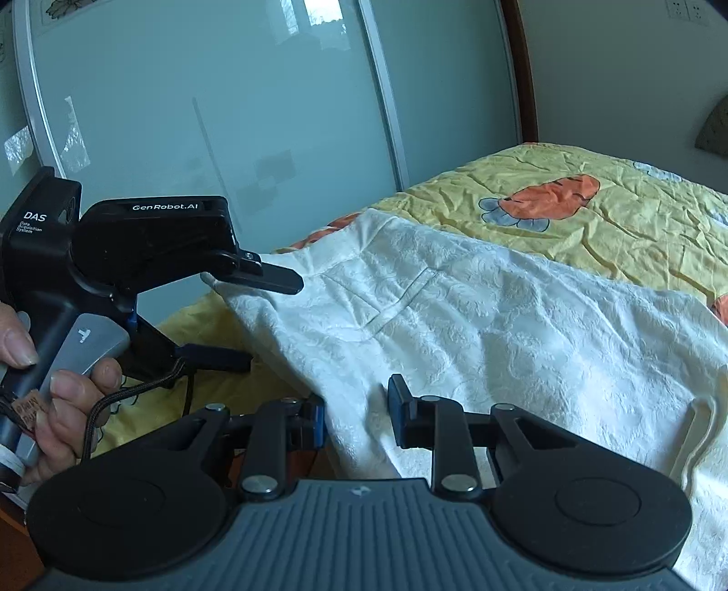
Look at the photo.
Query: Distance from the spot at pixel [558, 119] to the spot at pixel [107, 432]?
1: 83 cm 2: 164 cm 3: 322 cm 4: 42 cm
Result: 2: 164 cm
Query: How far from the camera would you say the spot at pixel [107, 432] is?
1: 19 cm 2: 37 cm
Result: 1: 19 cm
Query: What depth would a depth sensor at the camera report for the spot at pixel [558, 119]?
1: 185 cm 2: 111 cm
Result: 2: 111 cm
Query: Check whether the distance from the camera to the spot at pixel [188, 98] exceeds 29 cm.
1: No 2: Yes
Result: 2: Yes
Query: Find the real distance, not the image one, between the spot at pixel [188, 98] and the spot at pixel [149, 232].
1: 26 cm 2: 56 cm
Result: 2: 56 cm
